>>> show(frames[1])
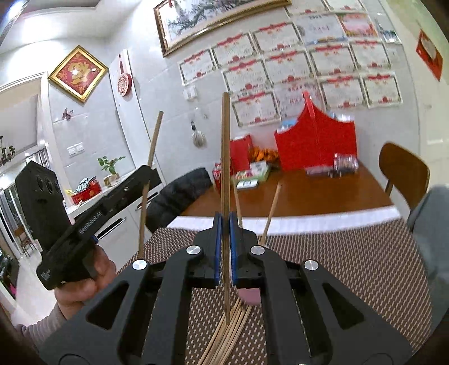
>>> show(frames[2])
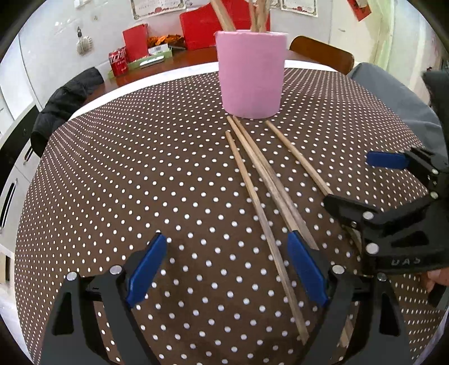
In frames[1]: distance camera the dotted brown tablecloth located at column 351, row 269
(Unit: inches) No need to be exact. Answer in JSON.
{"value_in": 10}

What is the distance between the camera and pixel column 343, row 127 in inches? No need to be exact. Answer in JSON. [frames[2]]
{"value_in": 7}

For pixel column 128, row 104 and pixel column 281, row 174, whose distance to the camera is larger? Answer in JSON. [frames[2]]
{"value": "pixel column 128, row 104"}

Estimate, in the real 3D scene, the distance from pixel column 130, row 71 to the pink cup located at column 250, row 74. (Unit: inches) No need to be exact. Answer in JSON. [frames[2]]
{"value_in": 24}

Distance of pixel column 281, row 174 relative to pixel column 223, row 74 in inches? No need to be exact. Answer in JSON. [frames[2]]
{"value_in": 5}

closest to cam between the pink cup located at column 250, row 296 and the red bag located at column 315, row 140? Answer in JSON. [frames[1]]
{"value": "pink cup"}

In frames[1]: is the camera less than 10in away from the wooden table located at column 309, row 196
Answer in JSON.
{"value": false}

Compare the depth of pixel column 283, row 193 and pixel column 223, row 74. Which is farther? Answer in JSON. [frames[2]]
{"value": "pixel column 223, row 74"}

